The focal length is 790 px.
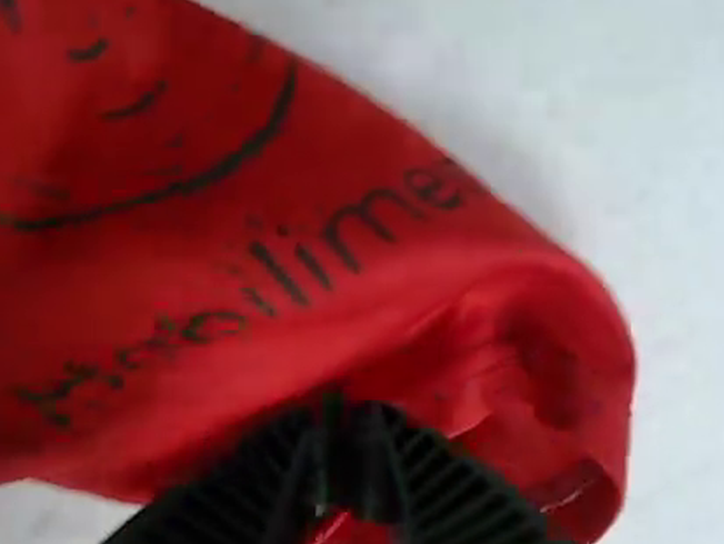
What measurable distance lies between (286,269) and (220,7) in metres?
0.082

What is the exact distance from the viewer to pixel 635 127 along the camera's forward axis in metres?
0.199

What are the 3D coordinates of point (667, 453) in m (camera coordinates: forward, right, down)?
(0.213, 0.084, 0.050)

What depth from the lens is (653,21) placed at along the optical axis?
196 millimetres

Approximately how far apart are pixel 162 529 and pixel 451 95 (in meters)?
0.131

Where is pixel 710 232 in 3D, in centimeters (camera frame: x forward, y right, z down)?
(20.5, 9.1, -1.0)

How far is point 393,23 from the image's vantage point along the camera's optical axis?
19.1 centimetres

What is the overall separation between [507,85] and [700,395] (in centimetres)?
9.9

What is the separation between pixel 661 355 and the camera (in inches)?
8.22

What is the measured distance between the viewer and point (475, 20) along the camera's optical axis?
0.193 metres

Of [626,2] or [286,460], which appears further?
[626,2]

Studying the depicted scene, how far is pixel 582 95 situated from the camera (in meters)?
0.197

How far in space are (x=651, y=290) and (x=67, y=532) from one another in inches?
6.50

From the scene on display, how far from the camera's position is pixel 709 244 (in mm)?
205

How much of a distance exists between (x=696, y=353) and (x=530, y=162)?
7.0cm

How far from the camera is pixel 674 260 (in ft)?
0.674

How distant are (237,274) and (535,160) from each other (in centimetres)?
9.4

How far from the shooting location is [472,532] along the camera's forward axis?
0.098 metres

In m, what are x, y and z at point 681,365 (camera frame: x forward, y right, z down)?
(0.210, 0.086, 0.025)
